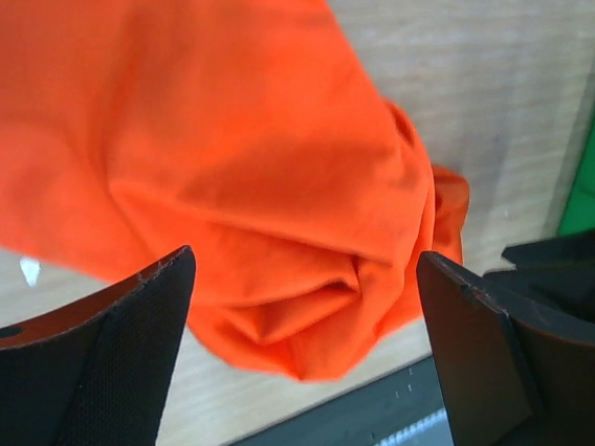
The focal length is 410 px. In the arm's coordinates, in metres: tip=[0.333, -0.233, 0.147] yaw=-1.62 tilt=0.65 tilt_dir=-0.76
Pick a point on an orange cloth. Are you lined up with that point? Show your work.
Orange cloth: pixel (176, 99)
Spot straight below the gripper: (233, 179)
Offset right in the picture ≈ -0.023 m
Offset up in the picture ≈ 0.042 m
Picture right, in the arm's axes = (cos(yaw), sin(yaw)) = (cos(-1.62), sin(-1.62)) = (-0.049, -0.999)
Picture up, in the arm's axes = (-sin(yaw), cos(yaw)) = (0.999, -0.049)
Move = offset right × picture right + offset up × picture up = -0.023 × (-0.049, -0.999) + 0.042 × (0.999, -0.049) = (0.043, 0.021) m
Goal = tip + move = (0.333, -0.233) + (0.043, 0.021) = (0.376, -0.212) m
Length of the move = √(0.043² + 0.021²) = 0.048 m
Lined up (within 0.02 m)? 0.048 ≥ 0.02, so no
